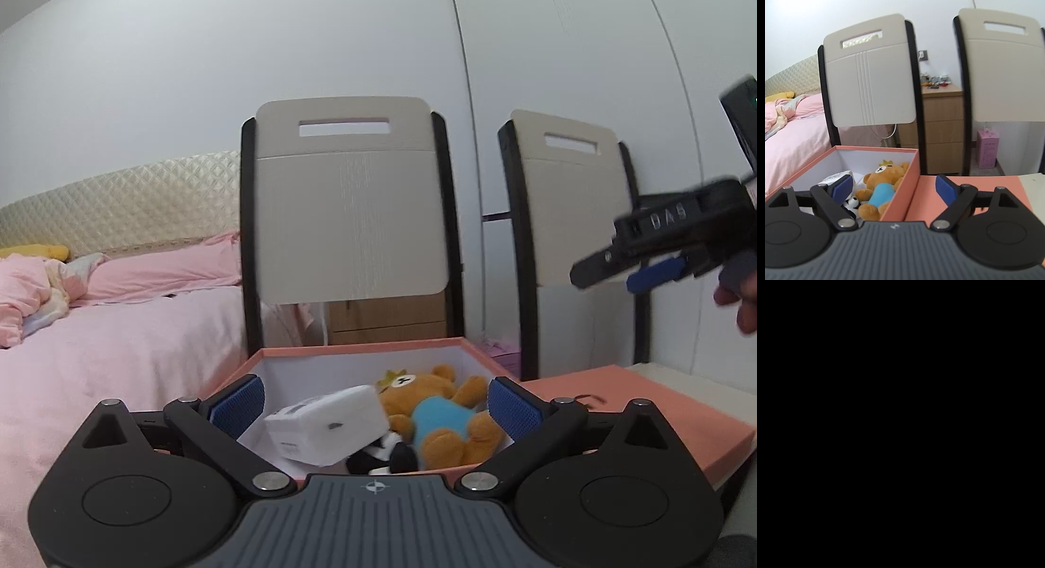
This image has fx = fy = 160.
Query: Tell me how far into the scene the coral box @ (909, 183) sits, measured from the camera.
Result: 358mm
Query: what depth is the teddy bear @ (881, 182) at
Result: 396mm
Query: Check if pixel (911, 109) is closer to camera than pixel (818, 37).
Result: yes
Query: Depth estimate for pixel (991, 152), please.
Result: 1052mm
Query: distance camera pixel (952, 44)
Result: 1081mm
Query: How far from the camera would you say pixel (940, 46) is?
Result: 1108mm
Query: How far back from the lens is pixel (838, 90)?
Result: 481mm
